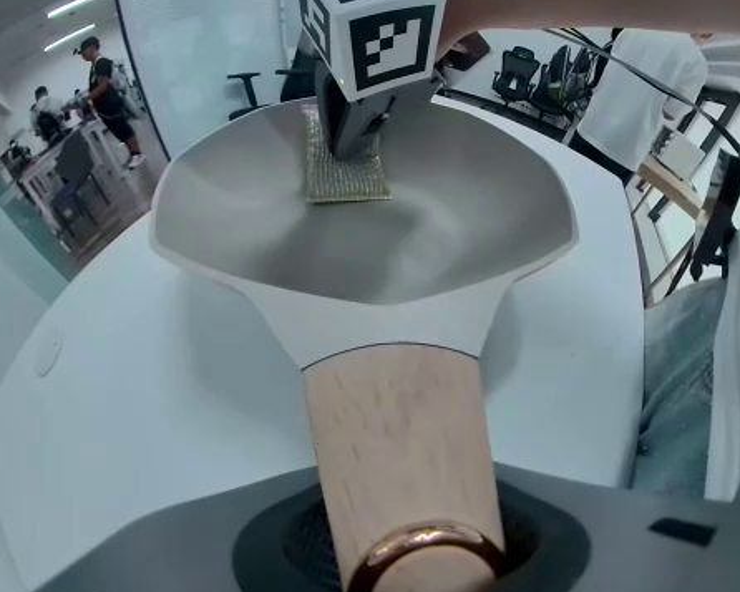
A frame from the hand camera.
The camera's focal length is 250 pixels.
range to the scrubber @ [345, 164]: 26.8cm
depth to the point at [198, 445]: 13.6cm
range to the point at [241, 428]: 14.4cm
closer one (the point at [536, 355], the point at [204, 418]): The point at [204, 418]
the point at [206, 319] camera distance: 19.3cm
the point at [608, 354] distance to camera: 17.2cm
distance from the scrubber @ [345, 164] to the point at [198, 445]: 28.9cm
